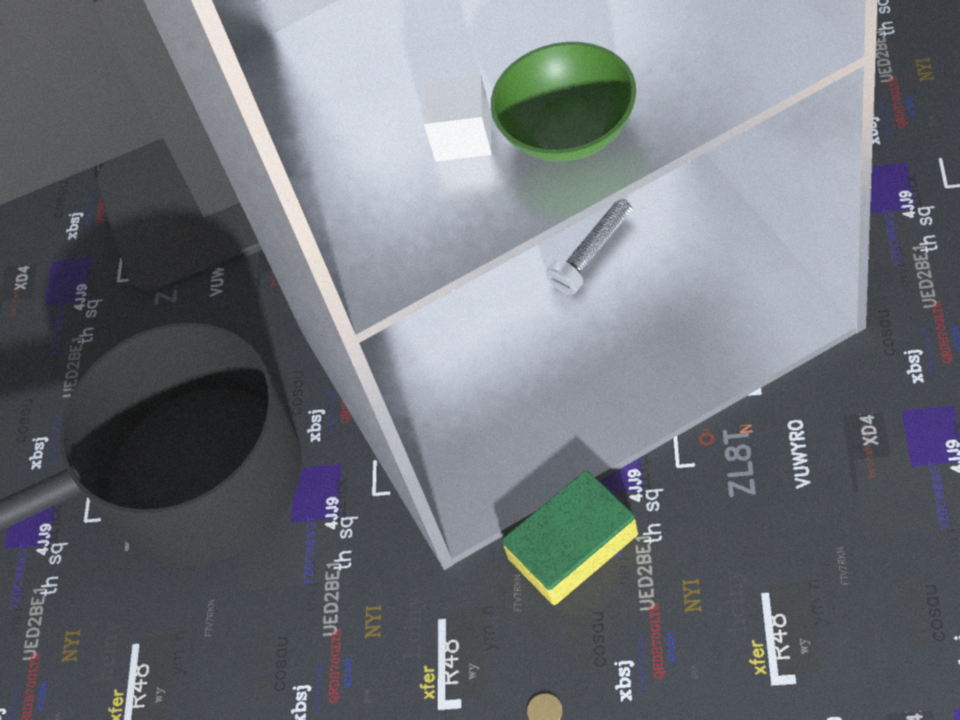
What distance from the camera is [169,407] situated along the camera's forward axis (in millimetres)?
1386

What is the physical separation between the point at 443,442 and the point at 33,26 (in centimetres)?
45.8

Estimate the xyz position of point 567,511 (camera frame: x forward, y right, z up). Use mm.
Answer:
(1237, 66, -113)

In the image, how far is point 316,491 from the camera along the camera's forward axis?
4.335 ft

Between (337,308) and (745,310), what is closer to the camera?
(337,308)

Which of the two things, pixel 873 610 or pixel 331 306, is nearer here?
pixel 331 306

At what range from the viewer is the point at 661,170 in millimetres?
1032

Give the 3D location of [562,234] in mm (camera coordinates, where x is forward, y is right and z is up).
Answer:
(1407, 70, 107)

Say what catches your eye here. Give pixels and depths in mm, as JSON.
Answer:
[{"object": "bowl", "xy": [563, 100], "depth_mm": 1068}, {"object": "pot", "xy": [175, 446], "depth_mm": 1364}]

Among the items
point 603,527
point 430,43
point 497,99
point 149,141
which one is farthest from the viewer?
point 149,141

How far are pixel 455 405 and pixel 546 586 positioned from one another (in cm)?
19.2

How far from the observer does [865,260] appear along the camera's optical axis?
1236mm

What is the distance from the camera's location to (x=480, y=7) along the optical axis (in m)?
1.133

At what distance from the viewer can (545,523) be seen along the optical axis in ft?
4.050

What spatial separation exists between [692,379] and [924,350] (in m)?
0.182

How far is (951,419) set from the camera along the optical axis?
1257 millimetres

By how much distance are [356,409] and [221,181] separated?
1.051 ft

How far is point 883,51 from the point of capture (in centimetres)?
146.5
